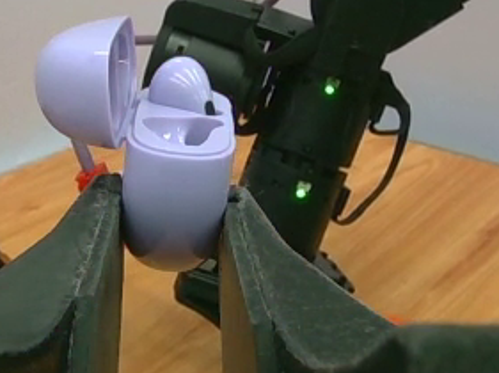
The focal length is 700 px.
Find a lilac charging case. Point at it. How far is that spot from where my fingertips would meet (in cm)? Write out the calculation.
Where the fingertips would meet: at (172, 197), depth ~ 14.9 cm
Lilac charging case: at (178, 144), depth ~ 12.3 cm
Ahead = object depth - fingertip depth = 12.3 - 14.9 = -2.6 cm
Right of the fingertips ~ 0.1 cm
Down from the fingertips ~ -1.3 cm
Total distance = sqrt(ahead**2 + right**2 + down**2) = sqrt((-2.6)**2 + 0.1**2 + (-1.3)**2) = 2.9 cm
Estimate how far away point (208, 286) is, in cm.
35.5
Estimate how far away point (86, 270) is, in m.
0.093
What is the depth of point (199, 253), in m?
0.126
